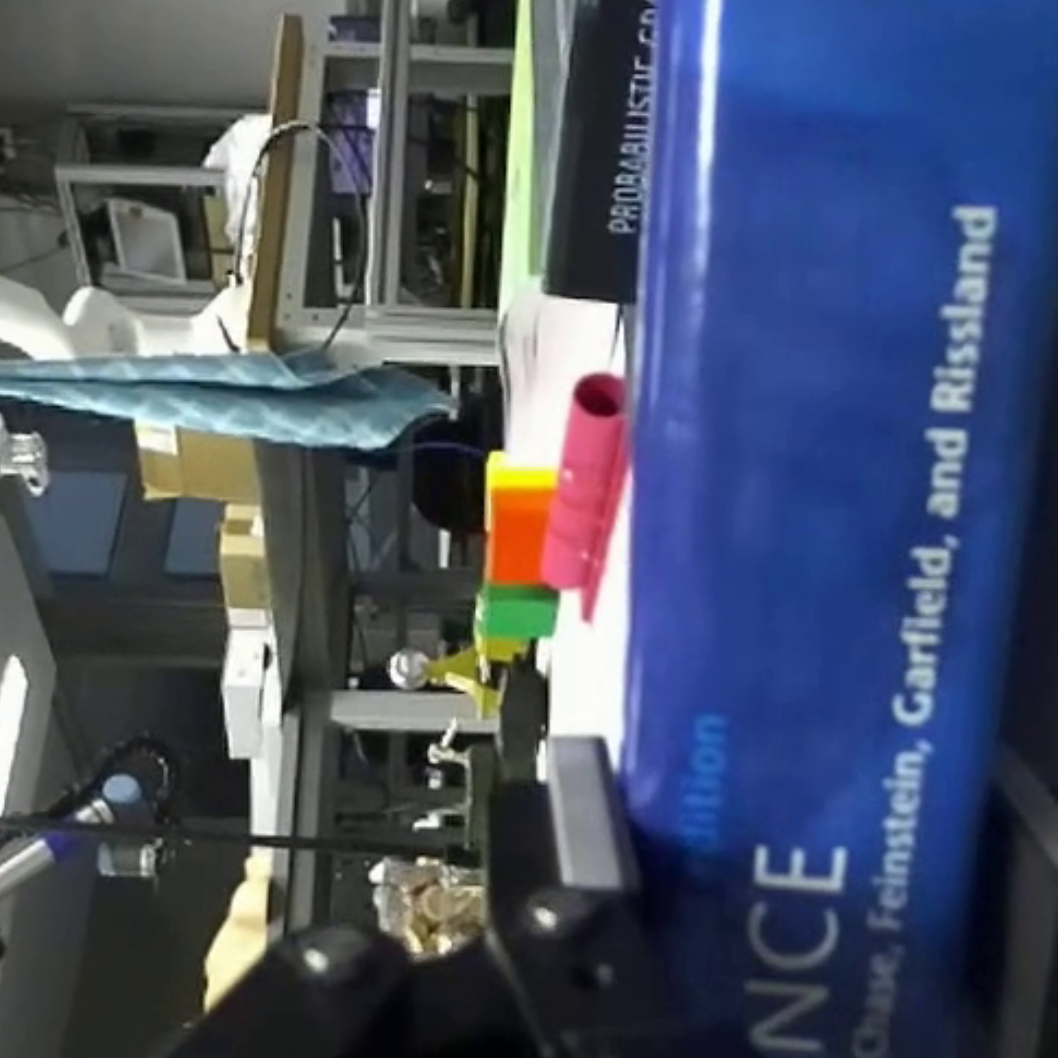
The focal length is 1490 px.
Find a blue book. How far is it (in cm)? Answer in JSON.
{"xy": [838, 413], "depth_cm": 12.8}
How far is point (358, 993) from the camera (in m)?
0.114
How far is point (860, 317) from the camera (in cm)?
12.5
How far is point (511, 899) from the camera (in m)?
0.126
